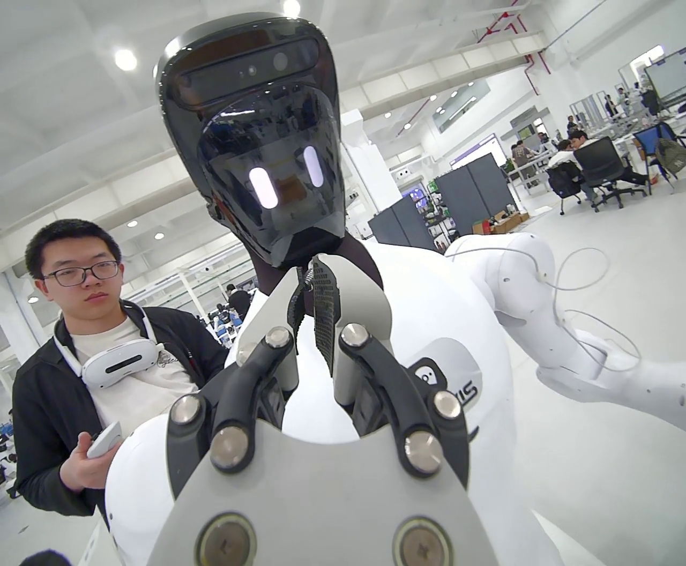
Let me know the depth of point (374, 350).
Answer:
8.2 centimetres.
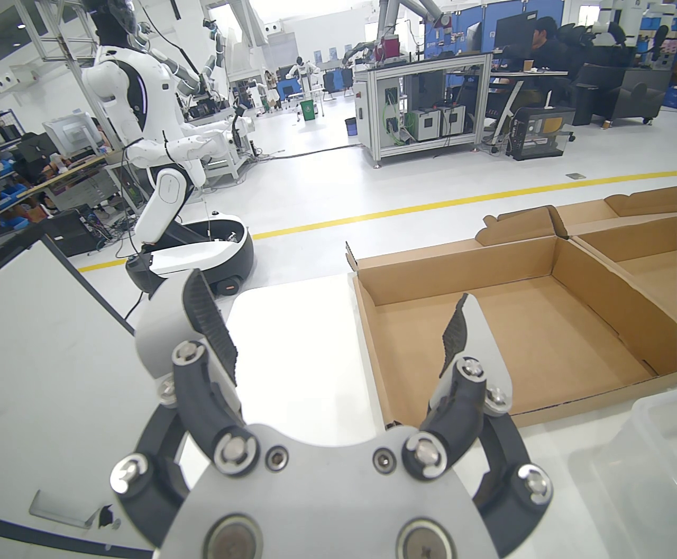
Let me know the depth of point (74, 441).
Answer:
36.4 centimetres.
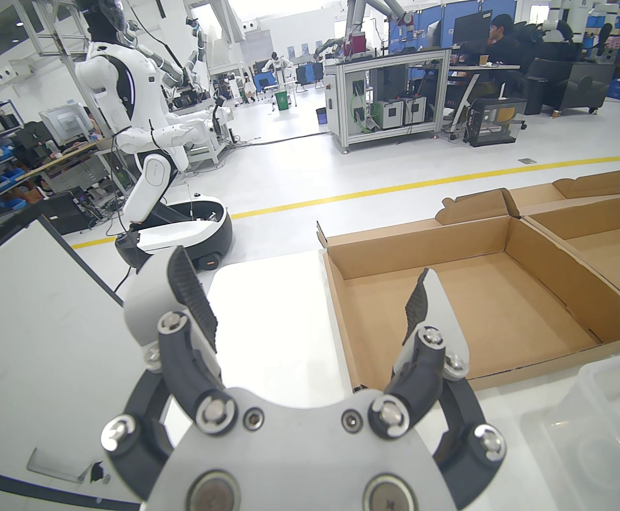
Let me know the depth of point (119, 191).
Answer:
299.9 centimetres.
